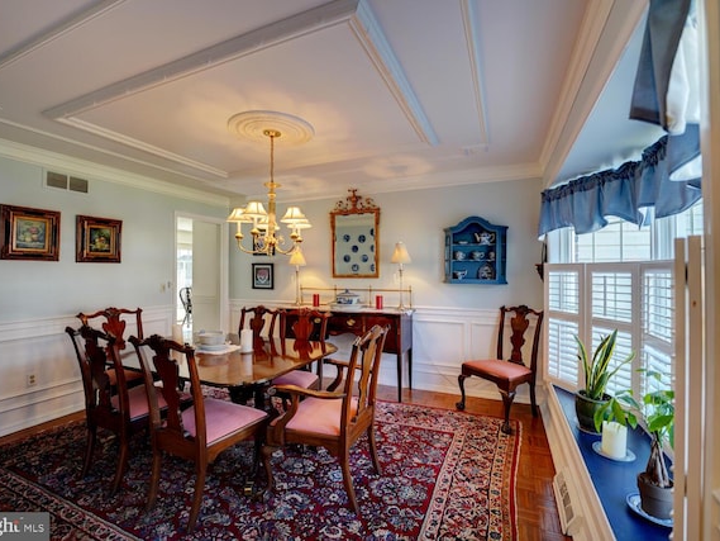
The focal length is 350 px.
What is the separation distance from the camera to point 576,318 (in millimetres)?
2566

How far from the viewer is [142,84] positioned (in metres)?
2.00

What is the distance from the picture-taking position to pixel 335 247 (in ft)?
14.1

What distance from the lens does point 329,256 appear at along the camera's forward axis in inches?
172

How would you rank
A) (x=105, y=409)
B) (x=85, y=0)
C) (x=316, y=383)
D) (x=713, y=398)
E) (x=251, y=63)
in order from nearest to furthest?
(x=713, y=398)
(x=85, y=0)
(x=251, y=63)
(x=105, y=409)
(x=316, y=383)

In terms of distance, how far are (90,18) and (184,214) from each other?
3087 millimetres

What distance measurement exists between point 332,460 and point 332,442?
60cm

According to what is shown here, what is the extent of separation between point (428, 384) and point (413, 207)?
2.01 metres

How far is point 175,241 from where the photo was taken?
422 centimetres

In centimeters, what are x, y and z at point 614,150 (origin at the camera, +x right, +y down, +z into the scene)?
(154, -73, 207)

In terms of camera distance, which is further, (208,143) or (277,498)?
(208,143)

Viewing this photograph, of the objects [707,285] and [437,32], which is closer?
[707,285]

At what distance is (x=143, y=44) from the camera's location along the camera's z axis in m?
1.69

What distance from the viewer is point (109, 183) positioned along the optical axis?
3.62 metres

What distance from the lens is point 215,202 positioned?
483cm

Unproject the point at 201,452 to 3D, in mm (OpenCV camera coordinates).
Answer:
(-798, 921, 1775)

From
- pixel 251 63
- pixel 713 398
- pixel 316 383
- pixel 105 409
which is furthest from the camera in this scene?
pixel 316 383

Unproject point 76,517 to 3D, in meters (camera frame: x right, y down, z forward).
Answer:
(-1.48, 1.29, 1.84)

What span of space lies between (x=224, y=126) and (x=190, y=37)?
0.96 meters

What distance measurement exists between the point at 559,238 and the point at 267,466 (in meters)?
2.99

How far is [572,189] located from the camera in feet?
8.45

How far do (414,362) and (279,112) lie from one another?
2899mm

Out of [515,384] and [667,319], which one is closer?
[667,319]
